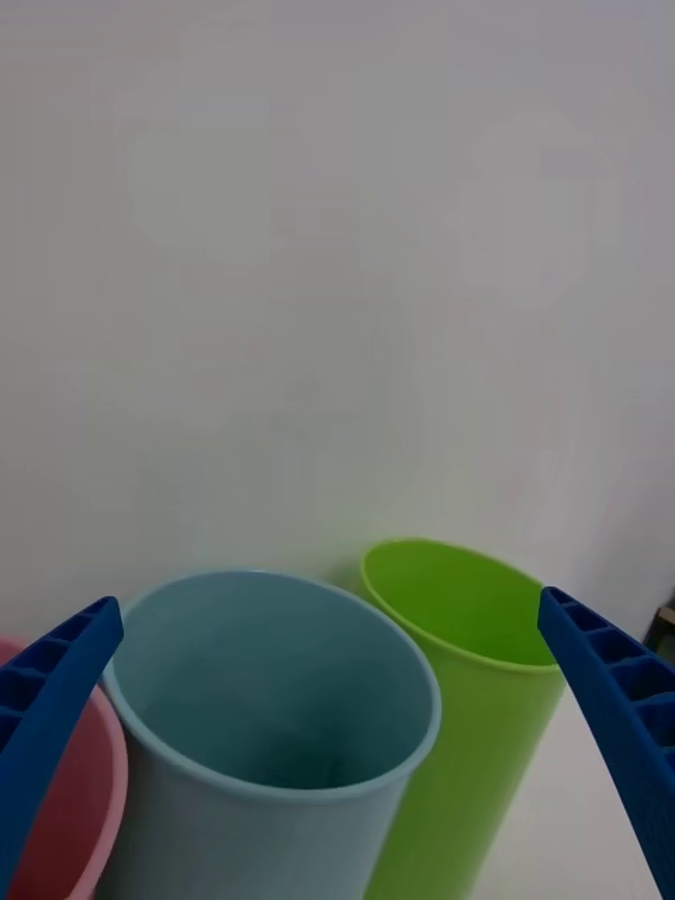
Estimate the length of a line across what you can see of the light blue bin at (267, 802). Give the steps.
Physical size ≈ 12.9 cm
Opposite edges: (128, 735), (434, 741)
Size in the image = sqrt((434 - 128)^2 + (741 - 735)^2) = 306 px
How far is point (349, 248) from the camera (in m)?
0.333
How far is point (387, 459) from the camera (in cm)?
42.5
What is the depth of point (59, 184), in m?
0.227
